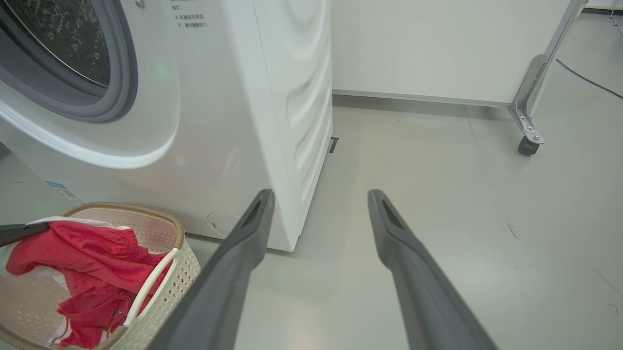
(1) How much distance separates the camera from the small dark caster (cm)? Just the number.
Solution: 63.9
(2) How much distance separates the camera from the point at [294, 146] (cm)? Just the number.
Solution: 40.8
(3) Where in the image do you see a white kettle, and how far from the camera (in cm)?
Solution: no white kettle in this image
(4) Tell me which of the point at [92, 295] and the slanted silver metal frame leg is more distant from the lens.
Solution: slanted silver metal frame leg
